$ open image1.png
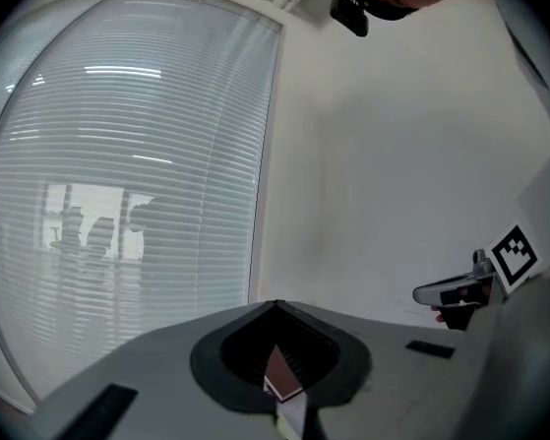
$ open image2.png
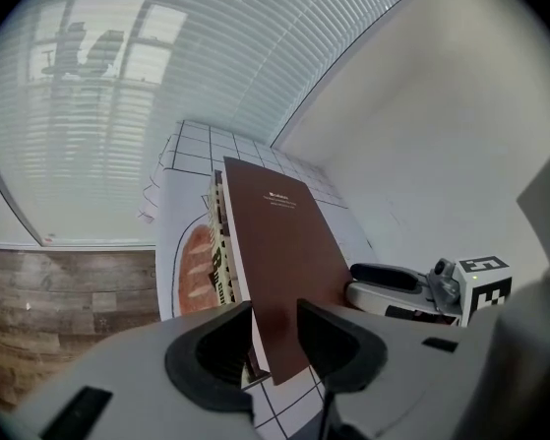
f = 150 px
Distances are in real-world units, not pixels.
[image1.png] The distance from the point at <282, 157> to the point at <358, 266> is 449 mm.
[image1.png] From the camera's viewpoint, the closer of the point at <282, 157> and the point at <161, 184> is the point at <161, 184>.
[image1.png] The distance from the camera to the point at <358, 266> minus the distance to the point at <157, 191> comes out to 128 mm.
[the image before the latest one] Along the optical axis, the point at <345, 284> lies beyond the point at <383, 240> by 75 mm.
